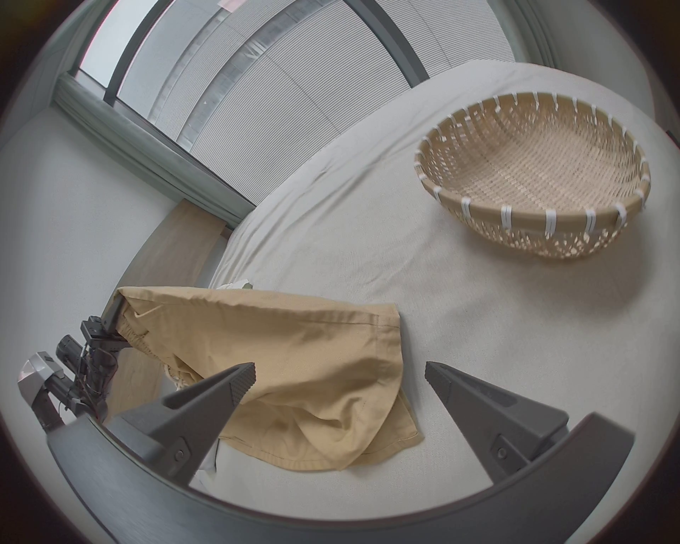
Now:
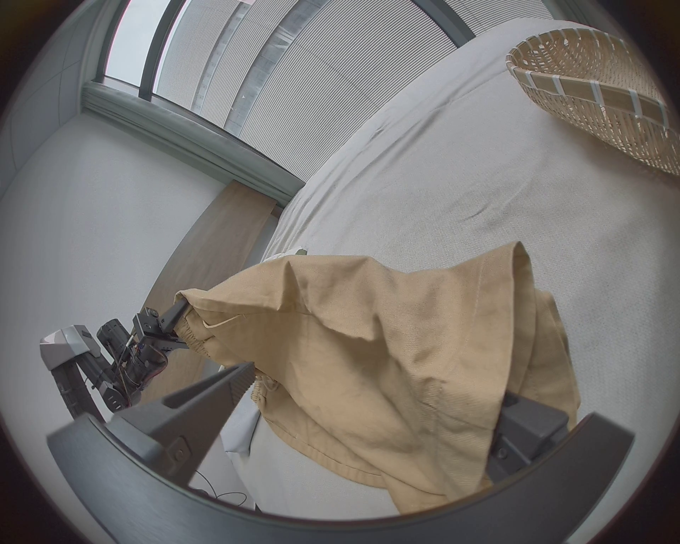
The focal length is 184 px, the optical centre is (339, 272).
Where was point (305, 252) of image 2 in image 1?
[251, 286]
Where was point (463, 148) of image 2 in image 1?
[376, 217]
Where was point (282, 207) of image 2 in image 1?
[231, 229]
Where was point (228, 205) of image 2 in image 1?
[178, 225]
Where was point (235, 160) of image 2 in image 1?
[188, 179]
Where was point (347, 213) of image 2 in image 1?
[286, 256]
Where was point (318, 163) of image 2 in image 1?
[268, 188]
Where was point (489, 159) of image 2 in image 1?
[390, 233]
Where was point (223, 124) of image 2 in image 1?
[180, 141]
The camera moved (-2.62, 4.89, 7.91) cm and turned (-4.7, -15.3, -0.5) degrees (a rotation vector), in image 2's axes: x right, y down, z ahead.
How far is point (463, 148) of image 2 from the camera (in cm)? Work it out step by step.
Same point in image 1: (376, 217)
Lens distortion: too large to triangulate
Depth ≈ 18.8 cm
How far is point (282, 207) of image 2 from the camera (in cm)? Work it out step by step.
Same point in image 1: (231, 229)
Lens distortion: too large to triangulate
Depth ≈ 138.2 cm
